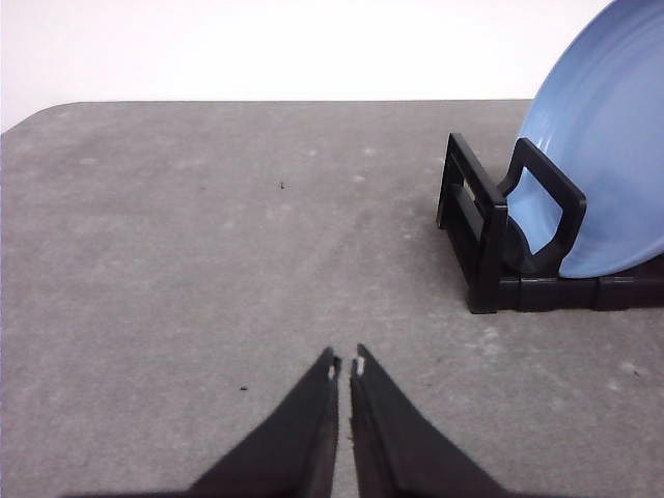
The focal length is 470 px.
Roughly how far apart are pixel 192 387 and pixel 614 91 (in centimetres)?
34.7

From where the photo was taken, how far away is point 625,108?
0.33 metres

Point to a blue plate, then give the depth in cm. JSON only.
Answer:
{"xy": [608, 155], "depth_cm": 33.2}

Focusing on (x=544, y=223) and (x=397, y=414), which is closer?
(x=397, y=414)

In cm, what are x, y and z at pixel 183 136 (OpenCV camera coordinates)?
(-19.8, -13.7, 57.6)

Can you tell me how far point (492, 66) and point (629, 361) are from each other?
524 millimetres

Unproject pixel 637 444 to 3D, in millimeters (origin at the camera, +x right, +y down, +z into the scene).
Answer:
(142, 95, 229)

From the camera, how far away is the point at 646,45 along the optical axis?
0.32m

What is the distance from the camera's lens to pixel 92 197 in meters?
0.44

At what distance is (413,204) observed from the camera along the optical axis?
434mm

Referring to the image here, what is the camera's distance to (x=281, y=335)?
28.9cm

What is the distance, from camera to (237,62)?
2.201ft

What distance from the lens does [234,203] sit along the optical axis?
1.422ft

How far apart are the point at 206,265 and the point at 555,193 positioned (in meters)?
0.25

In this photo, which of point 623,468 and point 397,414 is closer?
point 397,414

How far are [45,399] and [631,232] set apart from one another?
347 mm

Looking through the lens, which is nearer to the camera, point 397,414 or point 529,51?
point 397,414

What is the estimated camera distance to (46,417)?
0.788ft
